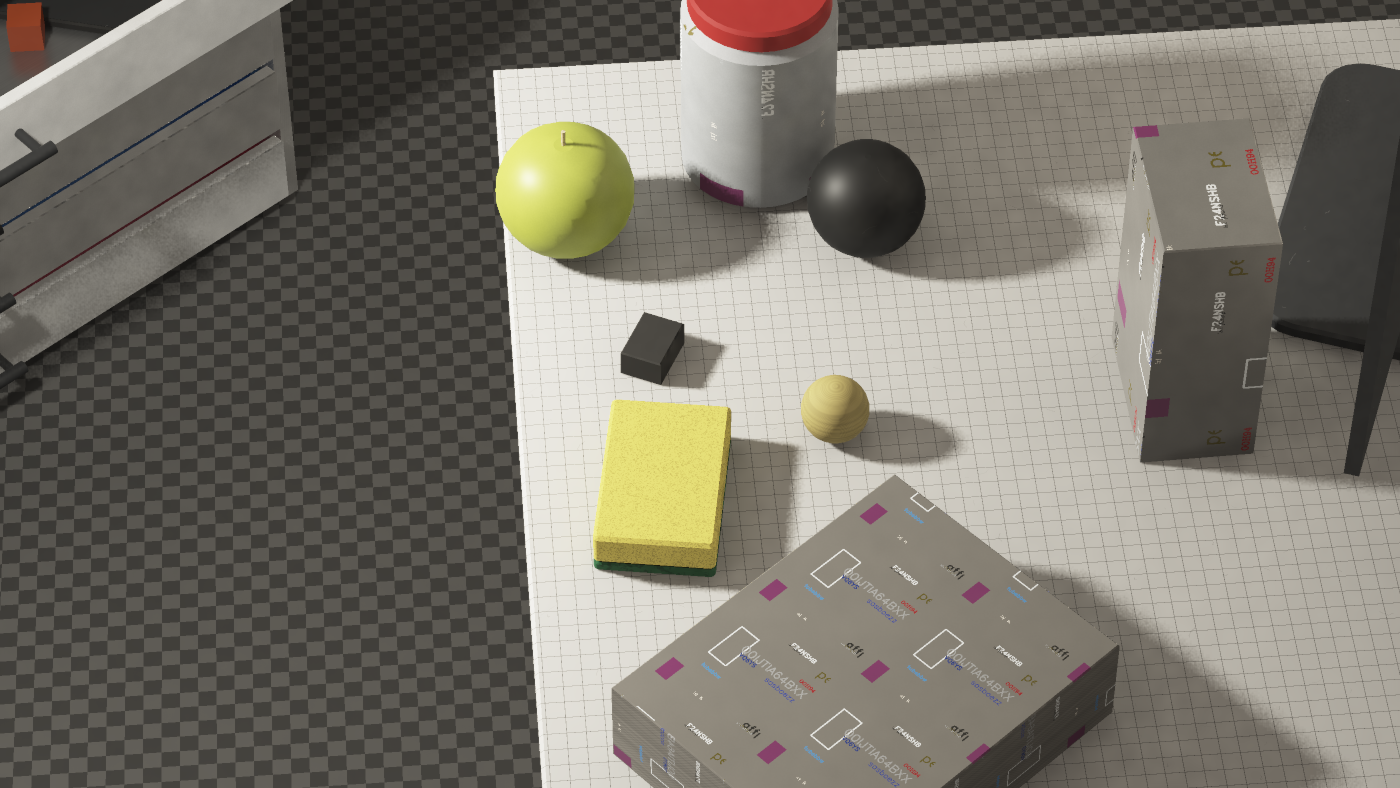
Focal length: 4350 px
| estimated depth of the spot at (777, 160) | 2.4 m. |
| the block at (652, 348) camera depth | 2.4 m. |
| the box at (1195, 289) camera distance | 2.3 m. |
